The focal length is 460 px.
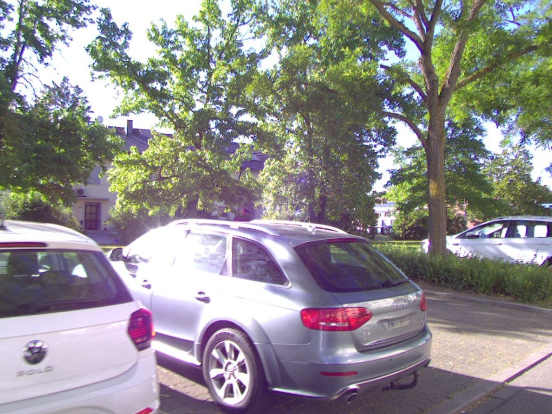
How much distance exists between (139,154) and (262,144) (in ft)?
17.3

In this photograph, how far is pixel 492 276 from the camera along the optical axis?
9.72 meters

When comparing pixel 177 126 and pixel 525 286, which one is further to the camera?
pixel 177 126

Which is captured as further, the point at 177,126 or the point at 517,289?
the point at 177,126

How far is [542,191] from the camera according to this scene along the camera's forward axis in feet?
180

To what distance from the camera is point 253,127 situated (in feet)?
58.0

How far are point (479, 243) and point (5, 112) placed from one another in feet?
49.1

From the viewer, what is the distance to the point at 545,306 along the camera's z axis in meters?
8.70

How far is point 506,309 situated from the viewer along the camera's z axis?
853 cm

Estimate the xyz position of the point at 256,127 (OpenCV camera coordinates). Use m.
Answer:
(-0.81, -2.89, 17.72)

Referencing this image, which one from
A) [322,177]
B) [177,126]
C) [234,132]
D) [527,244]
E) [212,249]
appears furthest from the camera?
[322,177]

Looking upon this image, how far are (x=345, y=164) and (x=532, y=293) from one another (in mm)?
20778

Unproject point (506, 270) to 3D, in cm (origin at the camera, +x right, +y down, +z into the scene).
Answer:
(453, 124, 978)

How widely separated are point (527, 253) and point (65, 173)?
1334 centimetres

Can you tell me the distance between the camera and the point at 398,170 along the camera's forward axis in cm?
3587

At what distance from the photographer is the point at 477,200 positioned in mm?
33907

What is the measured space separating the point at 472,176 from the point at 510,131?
5054 millimetres

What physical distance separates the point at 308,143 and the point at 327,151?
1.13m

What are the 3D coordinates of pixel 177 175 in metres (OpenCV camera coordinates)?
(-4.47, -1.36, 20.46)

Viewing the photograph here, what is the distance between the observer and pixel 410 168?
36.7 m

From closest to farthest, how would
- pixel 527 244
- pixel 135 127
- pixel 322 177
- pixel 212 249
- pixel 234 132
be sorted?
pixel 212 249
pixel 527 244
pixel 234 132
pixel 322 177
pixel 135 127

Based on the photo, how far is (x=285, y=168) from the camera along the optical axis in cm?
2499

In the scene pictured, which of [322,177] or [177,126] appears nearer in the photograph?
[177,126]
